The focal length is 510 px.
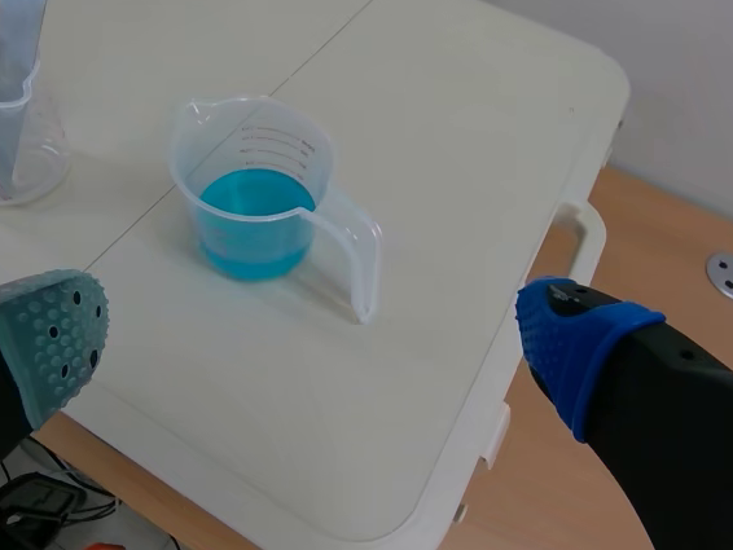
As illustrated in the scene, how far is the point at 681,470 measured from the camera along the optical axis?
7.3 centimetres

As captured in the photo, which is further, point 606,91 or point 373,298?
point 606,91

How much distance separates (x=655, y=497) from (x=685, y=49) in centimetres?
68.9

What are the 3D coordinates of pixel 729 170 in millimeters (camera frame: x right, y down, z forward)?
(482, -139, 673)

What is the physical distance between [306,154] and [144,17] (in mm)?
272

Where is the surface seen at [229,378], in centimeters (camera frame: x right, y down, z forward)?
(-8.1, 6.1, 29.8)

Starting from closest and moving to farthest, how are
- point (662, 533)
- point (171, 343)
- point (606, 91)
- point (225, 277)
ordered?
point (662, 533), point (171, 343), point (225, 277), point (606, 91)

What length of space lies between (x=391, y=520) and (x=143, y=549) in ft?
2.67

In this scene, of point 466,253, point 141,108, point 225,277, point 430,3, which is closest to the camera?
point 225,277

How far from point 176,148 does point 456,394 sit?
0.707 feet

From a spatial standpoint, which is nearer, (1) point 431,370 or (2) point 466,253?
(1) point 431,370

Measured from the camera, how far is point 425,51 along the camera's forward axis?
18.89 inches

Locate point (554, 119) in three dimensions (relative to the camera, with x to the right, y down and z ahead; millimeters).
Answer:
(167, -138, 450)

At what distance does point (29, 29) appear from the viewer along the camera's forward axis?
0.966ft

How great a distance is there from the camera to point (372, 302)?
1.052ft

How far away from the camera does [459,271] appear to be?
0.35m

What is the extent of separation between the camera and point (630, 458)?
83mm

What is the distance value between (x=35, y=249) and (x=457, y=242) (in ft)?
0.94

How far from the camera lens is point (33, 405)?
89mm

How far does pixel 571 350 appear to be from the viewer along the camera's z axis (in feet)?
0.31

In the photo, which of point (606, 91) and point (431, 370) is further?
point (606, 91)

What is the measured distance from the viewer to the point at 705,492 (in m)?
0.07

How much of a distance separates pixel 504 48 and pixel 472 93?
81 mm
